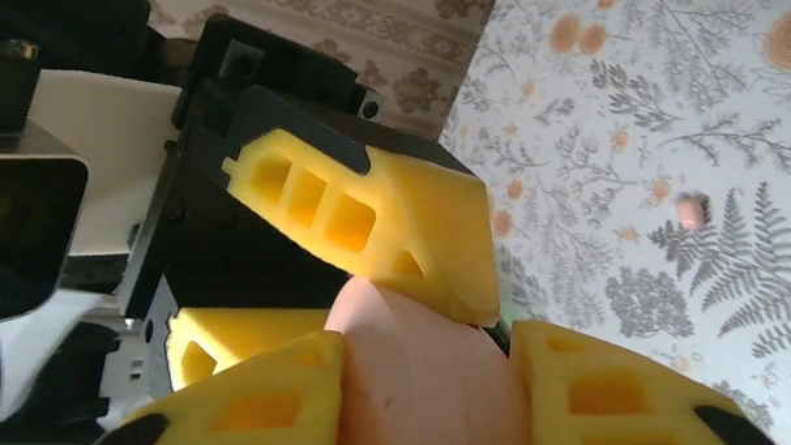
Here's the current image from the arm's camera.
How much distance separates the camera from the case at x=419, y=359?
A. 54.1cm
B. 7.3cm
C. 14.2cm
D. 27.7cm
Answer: B.
